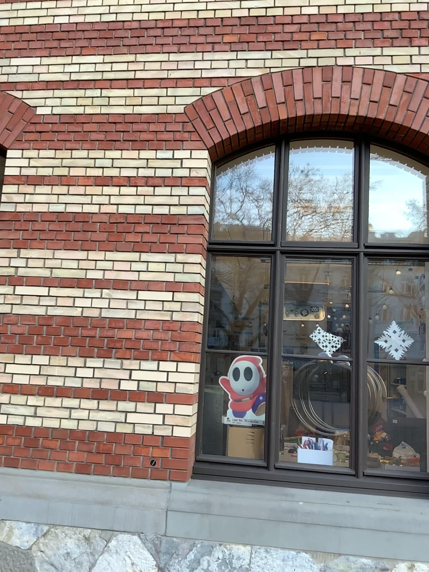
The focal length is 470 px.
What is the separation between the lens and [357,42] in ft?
11.5

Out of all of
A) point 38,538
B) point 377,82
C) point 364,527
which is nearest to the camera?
point 364,527

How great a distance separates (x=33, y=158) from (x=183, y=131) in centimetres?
118

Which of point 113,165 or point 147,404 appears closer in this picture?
point 147,404

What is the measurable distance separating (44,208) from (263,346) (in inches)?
76.4

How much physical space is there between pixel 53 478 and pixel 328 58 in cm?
356

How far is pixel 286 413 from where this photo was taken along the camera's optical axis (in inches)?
134

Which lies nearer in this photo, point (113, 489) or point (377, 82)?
point (113, 489)

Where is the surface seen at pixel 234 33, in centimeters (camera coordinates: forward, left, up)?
(363, -16, 188)

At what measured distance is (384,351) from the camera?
3.39 m

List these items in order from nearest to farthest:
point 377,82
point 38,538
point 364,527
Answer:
point 364,527, point 38,538, point 377,82

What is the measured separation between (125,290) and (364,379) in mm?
1803

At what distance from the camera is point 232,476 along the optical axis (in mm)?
3201

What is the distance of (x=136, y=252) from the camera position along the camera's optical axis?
3422mm

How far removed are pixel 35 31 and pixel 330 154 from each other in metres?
2.69

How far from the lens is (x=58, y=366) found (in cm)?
336

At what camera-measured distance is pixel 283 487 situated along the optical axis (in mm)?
3082

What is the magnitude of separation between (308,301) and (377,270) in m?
0.56

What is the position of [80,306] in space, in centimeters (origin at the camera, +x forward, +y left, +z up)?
(342, 96, -19)

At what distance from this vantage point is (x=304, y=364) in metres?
3.45

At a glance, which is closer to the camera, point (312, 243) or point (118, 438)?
point (118, 438)

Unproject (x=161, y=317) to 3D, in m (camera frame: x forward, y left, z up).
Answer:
(3.33, 0.37, -0.26)

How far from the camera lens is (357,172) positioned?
356 centimetres
